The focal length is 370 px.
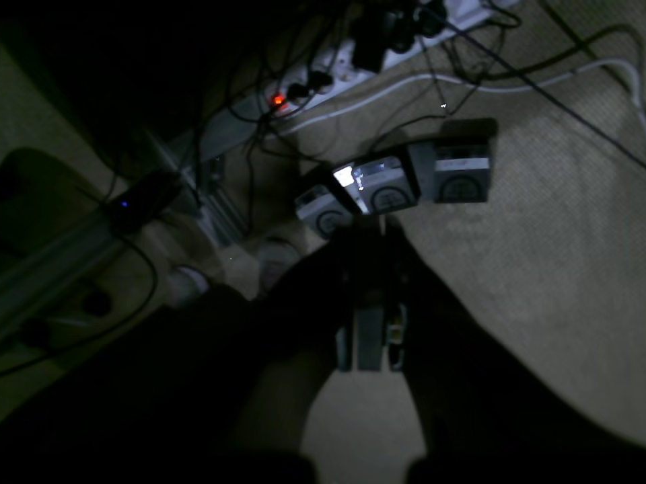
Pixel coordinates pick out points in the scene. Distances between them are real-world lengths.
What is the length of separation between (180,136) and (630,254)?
2.644ft

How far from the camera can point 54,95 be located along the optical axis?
73.9cm

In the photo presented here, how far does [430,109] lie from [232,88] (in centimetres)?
31.3

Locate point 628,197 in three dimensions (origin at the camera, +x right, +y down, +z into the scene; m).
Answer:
(0.470, -0.068, 0.511)

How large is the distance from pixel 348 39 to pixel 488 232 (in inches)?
15.48

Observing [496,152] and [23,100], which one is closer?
[496,152]

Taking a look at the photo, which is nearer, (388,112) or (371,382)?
(388,112)

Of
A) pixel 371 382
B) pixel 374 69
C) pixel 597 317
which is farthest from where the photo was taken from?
pixel 371 382

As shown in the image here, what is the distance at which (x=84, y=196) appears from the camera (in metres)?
0.89

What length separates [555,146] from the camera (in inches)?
20.15

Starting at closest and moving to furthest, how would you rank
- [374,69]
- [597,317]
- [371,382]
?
[374,69] → [597,317] → [371,382]

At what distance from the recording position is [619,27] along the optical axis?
0.41 metres

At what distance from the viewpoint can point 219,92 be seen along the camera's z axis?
612mm

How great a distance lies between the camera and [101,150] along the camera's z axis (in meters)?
0.78

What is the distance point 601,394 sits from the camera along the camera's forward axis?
745 mm

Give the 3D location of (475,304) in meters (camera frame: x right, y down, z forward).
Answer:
(0.317, 0.130, 0.728)

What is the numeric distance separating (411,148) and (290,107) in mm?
199

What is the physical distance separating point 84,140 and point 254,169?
1.158ft

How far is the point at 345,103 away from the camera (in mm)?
591

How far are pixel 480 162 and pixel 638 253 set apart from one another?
0.32m

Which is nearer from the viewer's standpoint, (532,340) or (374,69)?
(374,69)

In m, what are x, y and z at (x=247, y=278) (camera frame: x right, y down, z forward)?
(-0.169, 0.085, 0.866)

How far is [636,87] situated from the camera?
17.02 inches
